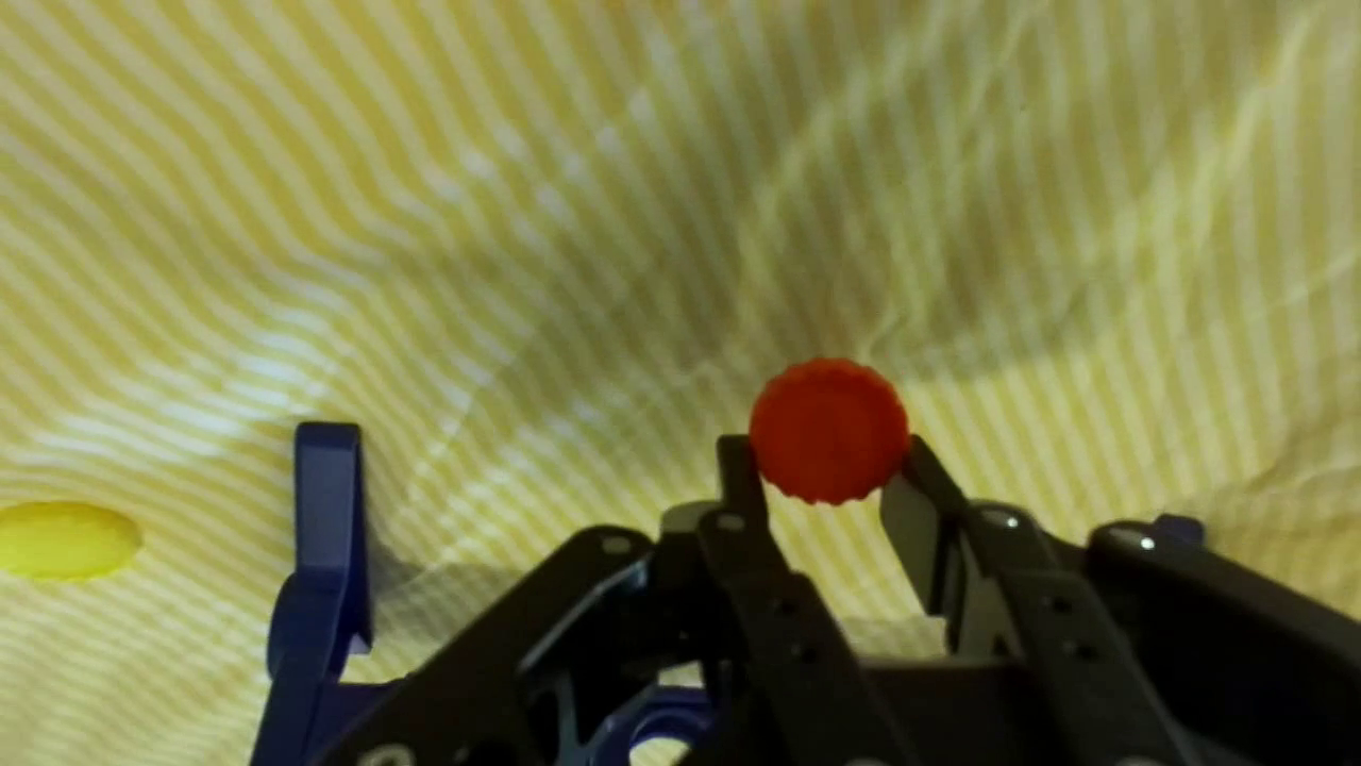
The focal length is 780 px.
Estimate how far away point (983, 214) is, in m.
0.17
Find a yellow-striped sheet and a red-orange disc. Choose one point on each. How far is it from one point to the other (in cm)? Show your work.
Yellow-striped sheet: pixel (474, 225), depth ~ 16.1 cm
Red-orange disc: pixel (829, 418), depth ~ 15.0 cm
Offset in the image plane ~ 8.2 cm
Depth offset = 16.1 - 15.0 = 1.1 cm
Distance = sqrt(offset in the image plane**2 + depth offset**2) = sqrt(8.2**2 + 1.1**2) = 8.3 cm
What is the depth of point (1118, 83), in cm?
15.2
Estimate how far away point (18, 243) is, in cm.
14.8
